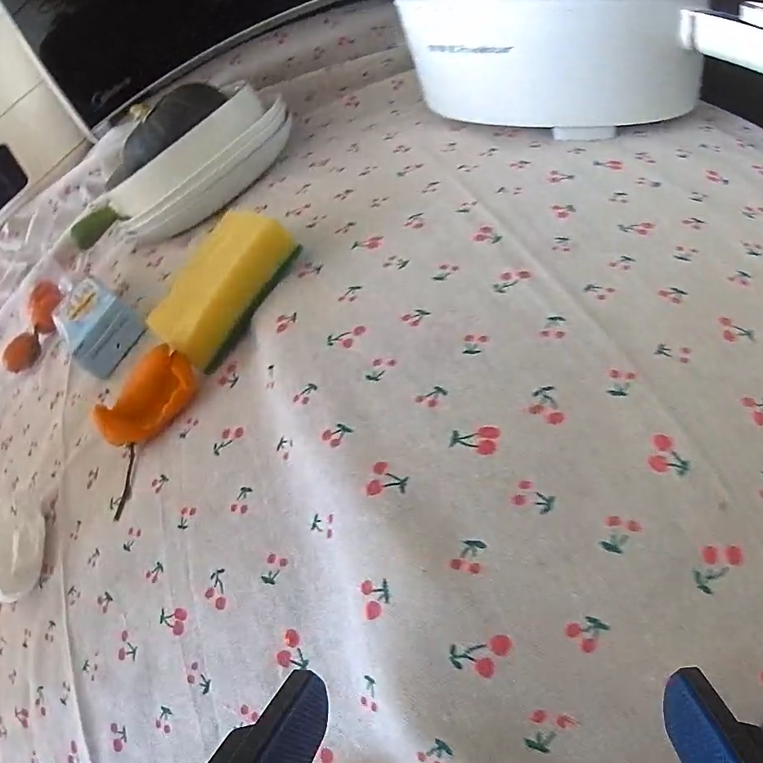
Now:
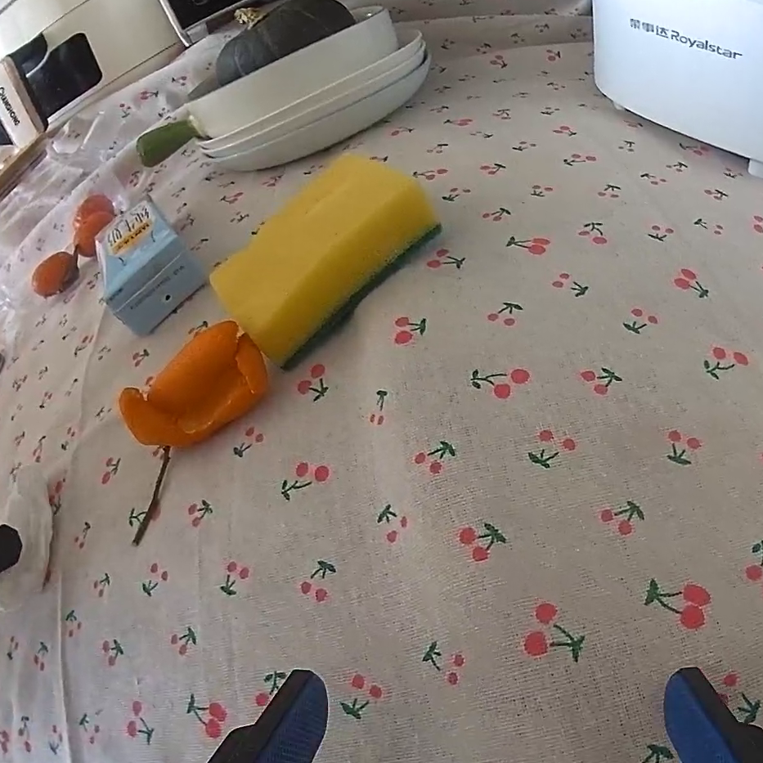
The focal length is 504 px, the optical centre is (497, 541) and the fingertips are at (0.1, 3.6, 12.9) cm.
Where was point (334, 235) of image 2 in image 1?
[224, 270]
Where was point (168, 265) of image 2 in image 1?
[114, 319]
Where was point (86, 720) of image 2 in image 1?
[87, 664]
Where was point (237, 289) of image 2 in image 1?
[166, 322]
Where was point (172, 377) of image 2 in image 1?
[129, 390]
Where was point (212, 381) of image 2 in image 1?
[157, 388]
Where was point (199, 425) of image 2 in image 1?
[152, 421]
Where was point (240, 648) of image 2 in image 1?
[193, 563]
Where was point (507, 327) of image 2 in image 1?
[351, 303]
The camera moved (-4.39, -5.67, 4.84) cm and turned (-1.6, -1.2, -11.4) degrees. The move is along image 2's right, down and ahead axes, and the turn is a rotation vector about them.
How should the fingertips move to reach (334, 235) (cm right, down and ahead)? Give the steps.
Same point in image 1: (224, 270)
Lens distortion: too large to triangulate
Depth: about 15.2 cm
Right of the camera: about -5.9 cm
Down from the camera: about -11.2 cm
From the fingertips = (right, down, depth) - fingertips = (-5.9, -11.2, 15.2) - (0.1, 3.6, 12.9) = (-6.0, -14.8, 2.3) cm
Between the fingers? no
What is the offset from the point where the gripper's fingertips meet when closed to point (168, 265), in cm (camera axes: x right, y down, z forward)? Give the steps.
Same point in image 1: (114, 319)
Lens distortion: too large to triangulate
Depth: about 17.7 cm
Right of the camera: about -15.9 cm
Down from the camera: about -13.3 cm
From the fingertips = (right, down, depth) - fingertips = (-15.9, -13.3, 17.7) - (0.1, 3.6, 12.9) = (-16.0, -16.9, 4.8) cm
Between the fingers? no
